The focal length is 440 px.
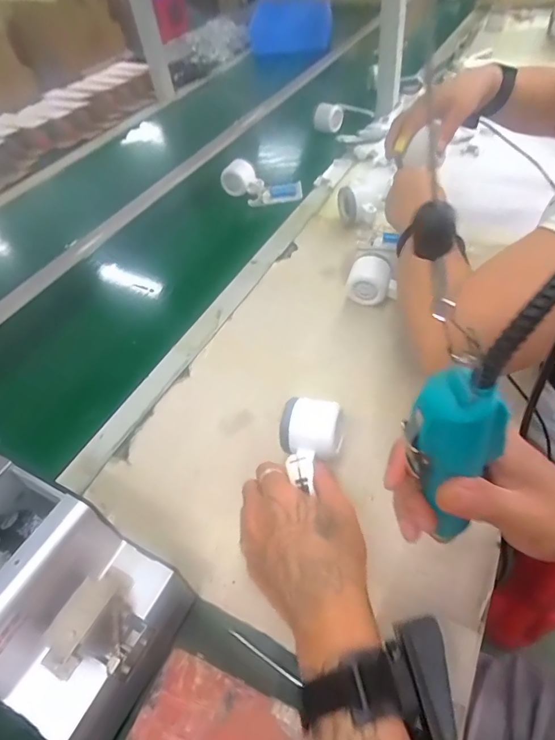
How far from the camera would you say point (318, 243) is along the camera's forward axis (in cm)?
74.3

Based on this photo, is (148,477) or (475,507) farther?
(148,477)

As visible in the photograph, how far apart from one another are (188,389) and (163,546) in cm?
19.0

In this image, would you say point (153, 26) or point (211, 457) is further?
point (153, 26)

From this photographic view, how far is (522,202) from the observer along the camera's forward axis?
2.646 ft

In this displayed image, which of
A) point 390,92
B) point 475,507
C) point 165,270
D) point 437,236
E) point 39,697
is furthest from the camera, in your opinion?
point 165,270

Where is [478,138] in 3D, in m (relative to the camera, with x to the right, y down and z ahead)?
(0.387, -0.446, 0.853)

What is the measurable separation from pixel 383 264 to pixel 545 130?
34.7 centimetres

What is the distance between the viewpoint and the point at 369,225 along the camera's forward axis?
738 millimetres

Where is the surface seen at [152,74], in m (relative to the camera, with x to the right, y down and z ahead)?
(-0.359, -0.854, 1.276)

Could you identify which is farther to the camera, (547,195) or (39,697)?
(547,195)

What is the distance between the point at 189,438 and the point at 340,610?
282 mm

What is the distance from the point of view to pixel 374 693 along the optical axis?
0.255 meters

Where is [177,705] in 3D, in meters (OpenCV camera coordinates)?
(-0.072, 0.242, 0.318)

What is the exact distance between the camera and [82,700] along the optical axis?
0.975 feet

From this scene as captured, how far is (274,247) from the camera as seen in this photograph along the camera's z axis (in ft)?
2.418

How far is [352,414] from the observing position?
488 millimetres

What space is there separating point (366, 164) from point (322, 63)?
1.052 meters

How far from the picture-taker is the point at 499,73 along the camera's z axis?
58.5cm

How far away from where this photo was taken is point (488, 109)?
24.53 inches

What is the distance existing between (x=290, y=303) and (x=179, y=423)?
10.16 inches

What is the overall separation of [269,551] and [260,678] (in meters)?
0.125

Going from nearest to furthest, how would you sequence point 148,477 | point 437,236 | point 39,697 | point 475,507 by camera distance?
1. point 437,236
2. point 475,507
3. point 39,697
4. point 148,477
